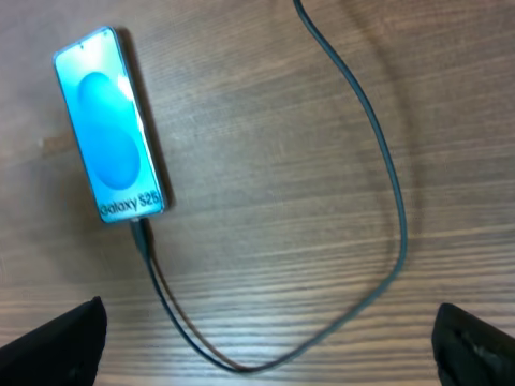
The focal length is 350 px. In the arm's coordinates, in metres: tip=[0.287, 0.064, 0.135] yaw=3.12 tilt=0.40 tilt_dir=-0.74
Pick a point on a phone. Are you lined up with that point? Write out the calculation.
Phone: at (90, 63)
Where the gripper would land: (336, 210)
Gap right in the picture ~ -0.191 m
Gap up in the picture ~ 0.103 m
Picture right, in the arm's axes = (cos(yaw), sin(yaw)) = (cos(3.12), sin(3.12)) = (-1.000, 0.022)
Picture up, in the arm's axes = (-sin(yaw), cos(yaw)) = (-0.022, -1.000)
Move = gap right * picture right + gap up * picture up = -0.191 * (-1.000, 0.022) + 0.103 * (-0.022, -1.000) = (0.189, -0.107) m
Target = tip + move = (0.287, 0.064) + (0.189, -0.107) = (0.476, -0.043) m
Length of the move = sqrt(0.189**2 + (-0.107)**2) = 0.217 m
Lined up (within 0.02 m)? 0.217 >= 0.02, so no
